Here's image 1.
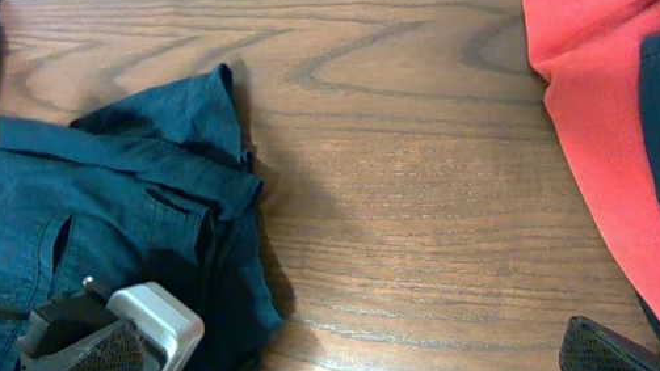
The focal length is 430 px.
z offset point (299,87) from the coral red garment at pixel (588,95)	8.6 centimeters
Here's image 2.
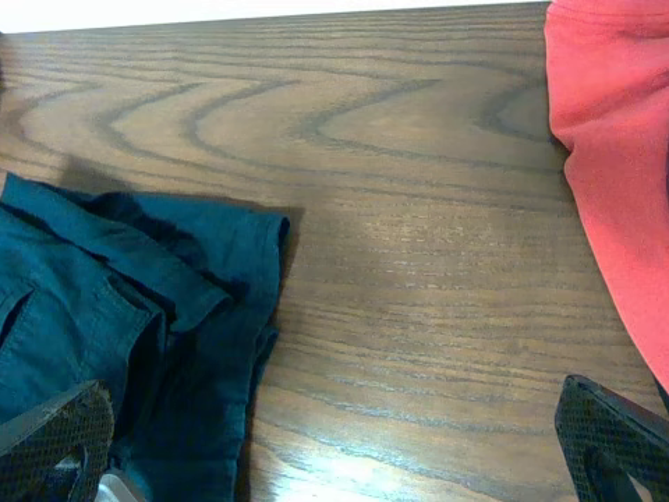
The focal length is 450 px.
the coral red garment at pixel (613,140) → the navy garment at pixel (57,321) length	37.0 centimeters
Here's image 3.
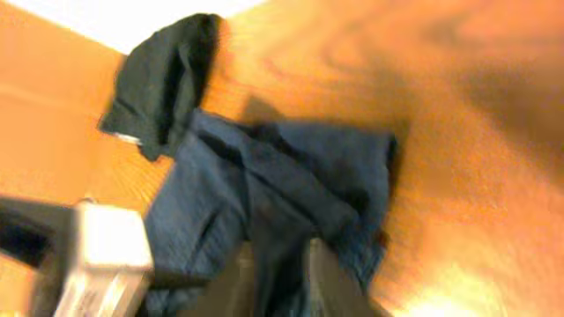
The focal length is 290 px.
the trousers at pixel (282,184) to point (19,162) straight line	86.3 centimeters
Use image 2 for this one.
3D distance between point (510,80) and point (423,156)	8.2 centimeters
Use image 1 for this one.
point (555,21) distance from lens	28.3 centimeters
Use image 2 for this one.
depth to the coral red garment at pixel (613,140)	27.3 centimeters
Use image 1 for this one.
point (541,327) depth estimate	26.1 centimeters
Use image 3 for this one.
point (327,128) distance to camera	24.9 centimeters
